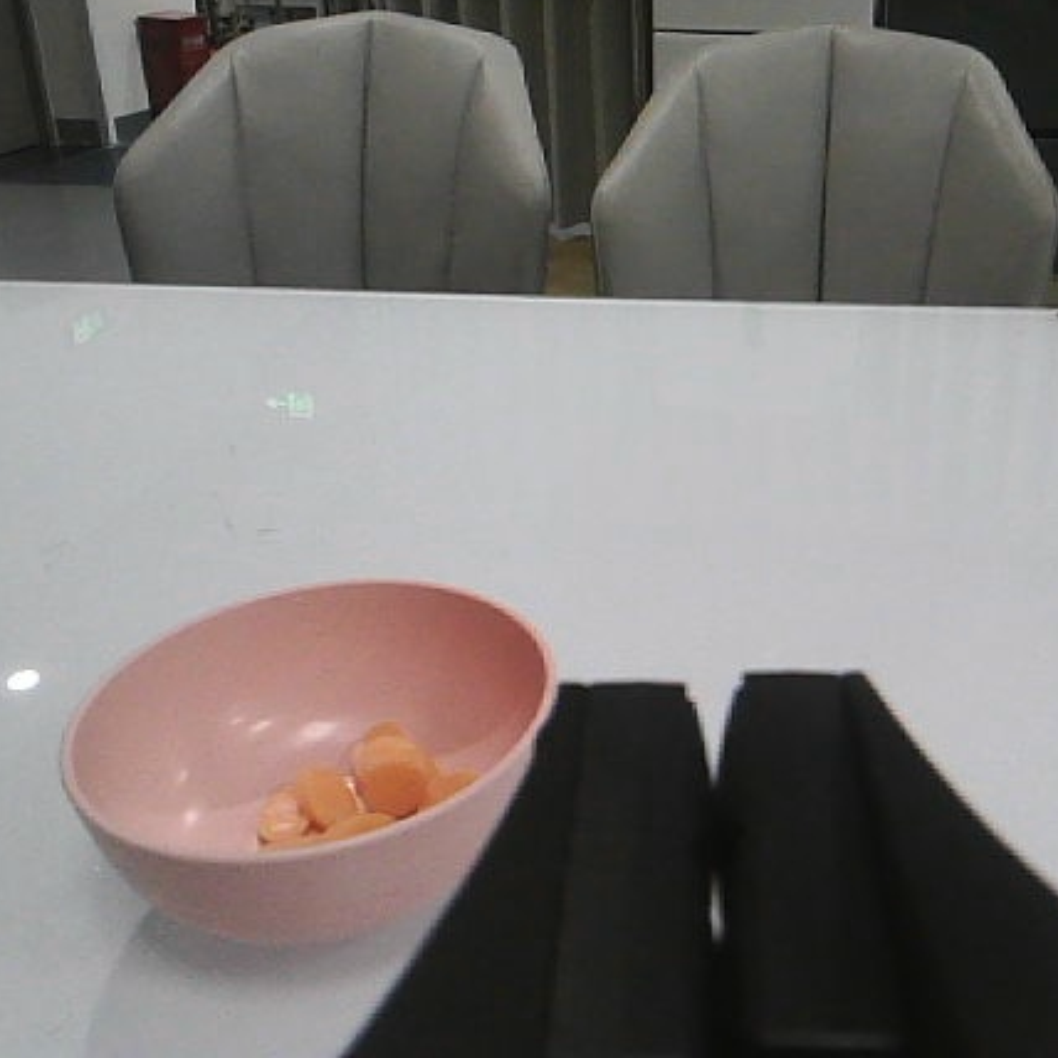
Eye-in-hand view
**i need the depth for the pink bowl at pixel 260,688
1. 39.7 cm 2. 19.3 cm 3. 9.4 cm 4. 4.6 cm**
1

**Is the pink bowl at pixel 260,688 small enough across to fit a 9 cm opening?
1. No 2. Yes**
1

